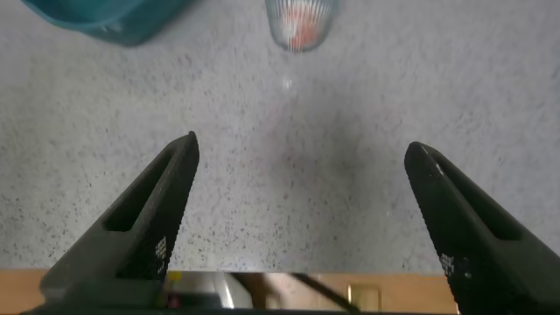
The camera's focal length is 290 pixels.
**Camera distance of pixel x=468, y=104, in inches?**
12.9 inches

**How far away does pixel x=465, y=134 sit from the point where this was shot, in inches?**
12.6 inches

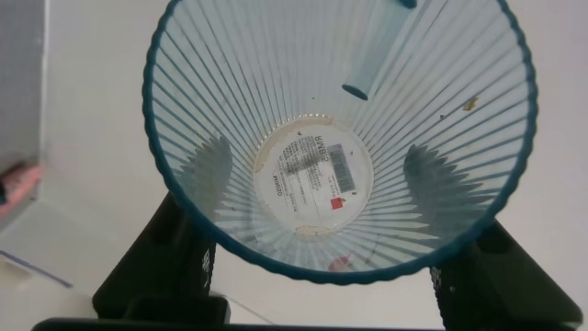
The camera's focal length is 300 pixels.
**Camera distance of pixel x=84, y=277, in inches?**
42.1 inches

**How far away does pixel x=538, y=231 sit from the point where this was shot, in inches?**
18.1 inches

